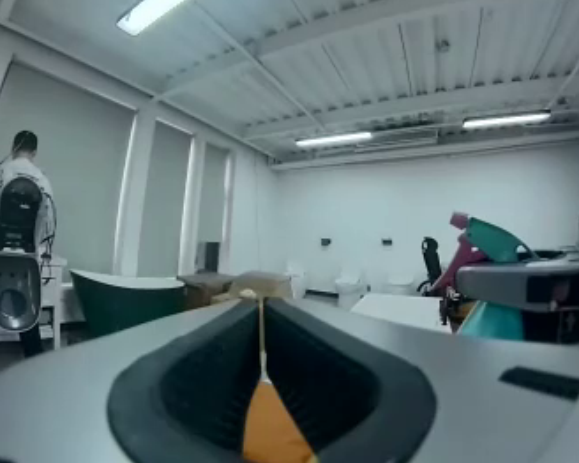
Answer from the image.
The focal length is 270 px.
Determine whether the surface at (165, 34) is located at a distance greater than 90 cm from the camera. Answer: yes
